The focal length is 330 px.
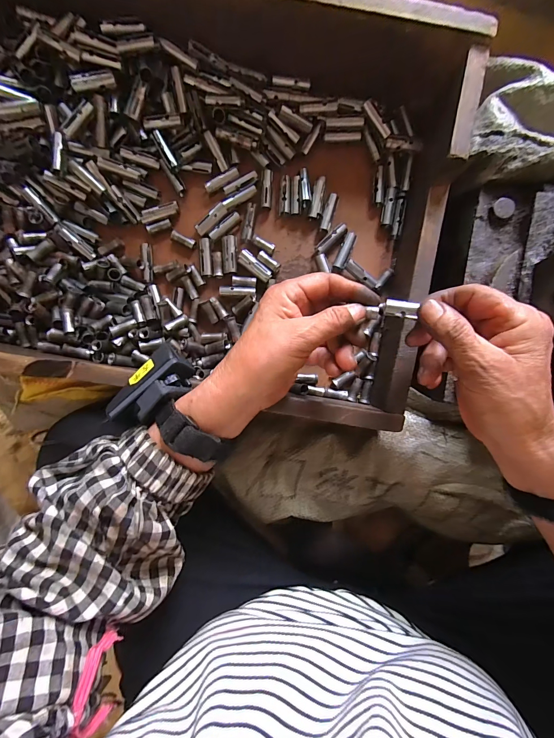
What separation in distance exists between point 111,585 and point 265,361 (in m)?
0.187

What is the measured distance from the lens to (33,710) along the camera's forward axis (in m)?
0.178

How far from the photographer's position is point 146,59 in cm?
29.7

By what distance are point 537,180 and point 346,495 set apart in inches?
13.54

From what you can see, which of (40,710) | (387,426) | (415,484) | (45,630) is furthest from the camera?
(415,484)

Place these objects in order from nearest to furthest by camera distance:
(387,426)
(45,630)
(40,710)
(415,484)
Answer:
1. (40,710)
2. (45,630)
3. (387,426)
4. (415,484)

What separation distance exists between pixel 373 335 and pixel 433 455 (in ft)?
0.446

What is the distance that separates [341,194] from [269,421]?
251 mm

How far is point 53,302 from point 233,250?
17.9cm

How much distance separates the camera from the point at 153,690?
0.798ft

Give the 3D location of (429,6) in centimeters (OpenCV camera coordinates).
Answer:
(11.7, -27.9, 25.2)

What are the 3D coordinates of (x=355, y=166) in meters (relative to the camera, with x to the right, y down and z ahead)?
(0.082, -0.210, 0.338)

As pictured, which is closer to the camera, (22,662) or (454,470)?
(22,662)

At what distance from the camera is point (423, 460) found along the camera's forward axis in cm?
33.1

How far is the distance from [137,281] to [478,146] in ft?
1.149

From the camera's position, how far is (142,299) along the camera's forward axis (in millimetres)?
324

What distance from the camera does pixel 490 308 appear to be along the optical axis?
0.721ft

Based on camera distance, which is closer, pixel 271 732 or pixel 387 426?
pixel 271 732

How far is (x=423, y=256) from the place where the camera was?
288 millimetres

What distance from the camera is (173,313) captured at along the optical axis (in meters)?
0.322

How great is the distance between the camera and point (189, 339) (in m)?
0.332

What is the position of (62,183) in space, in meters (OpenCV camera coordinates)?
(-0.209, -0.181, 0.318)

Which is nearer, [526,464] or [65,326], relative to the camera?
[526,464]
